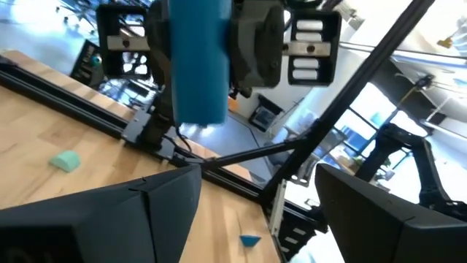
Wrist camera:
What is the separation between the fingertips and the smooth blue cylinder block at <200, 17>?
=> 2.9 in
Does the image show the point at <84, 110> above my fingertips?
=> yes
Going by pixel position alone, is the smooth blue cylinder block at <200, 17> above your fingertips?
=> yes
